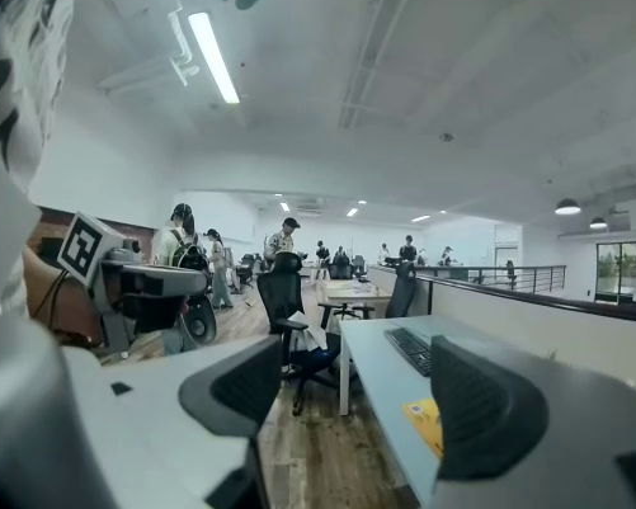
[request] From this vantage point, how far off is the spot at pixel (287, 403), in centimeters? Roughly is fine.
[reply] 133
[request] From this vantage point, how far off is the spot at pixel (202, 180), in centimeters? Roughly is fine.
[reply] 301
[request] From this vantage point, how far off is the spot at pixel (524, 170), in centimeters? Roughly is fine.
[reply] 259
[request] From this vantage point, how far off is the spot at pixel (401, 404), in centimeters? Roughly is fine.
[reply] 47
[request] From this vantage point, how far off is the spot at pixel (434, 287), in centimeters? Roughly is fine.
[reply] 138
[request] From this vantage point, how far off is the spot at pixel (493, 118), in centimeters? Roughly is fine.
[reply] 189
